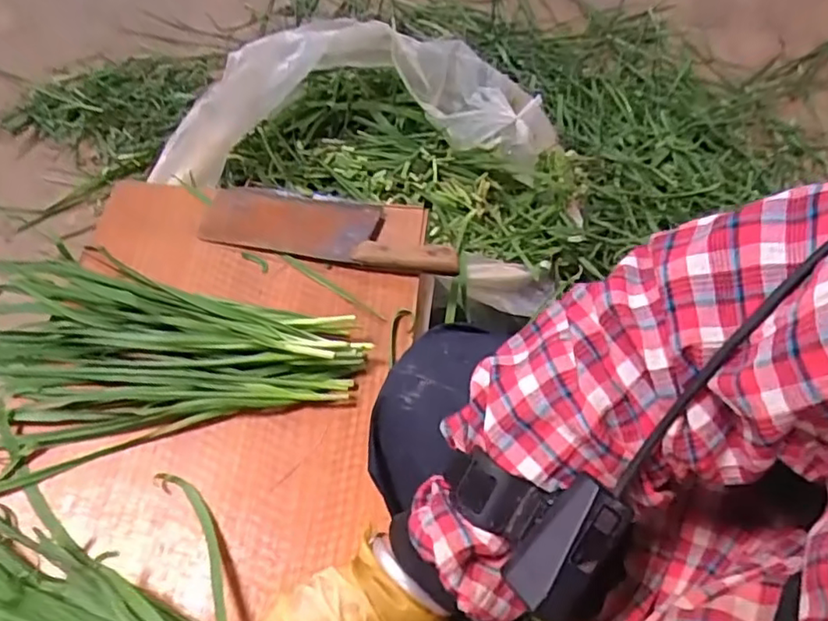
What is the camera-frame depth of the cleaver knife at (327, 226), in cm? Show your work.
Edges: (202, 218), (456, 254)
True size across the view ≈ 27.7 cm
Apparent size = √((456 − 202)² + (254 − 218)²) = 257 px
Focal length ≈ 620 px
Distance = focal length × true size ÷ apparent size = 620 × 27.7 ÷ 257 = 66.8 cm
